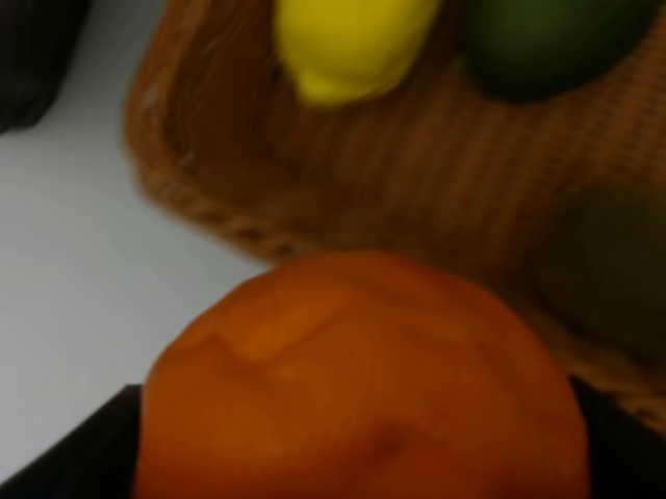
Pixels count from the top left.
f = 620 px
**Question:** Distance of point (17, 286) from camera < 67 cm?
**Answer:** yes

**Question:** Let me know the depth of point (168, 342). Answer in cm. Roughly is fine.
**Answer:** 28 cm

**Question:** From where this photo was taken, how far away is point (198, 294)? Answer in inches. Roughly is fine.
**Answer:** 11 in

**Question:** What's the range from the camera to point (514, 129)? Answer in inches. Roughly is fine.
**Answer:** 11 in

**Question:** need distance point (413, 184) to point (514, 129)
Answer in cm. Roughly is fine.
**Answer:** 5 cm

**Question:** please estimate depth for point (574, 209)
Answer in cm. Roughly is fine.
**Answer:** 28 cm

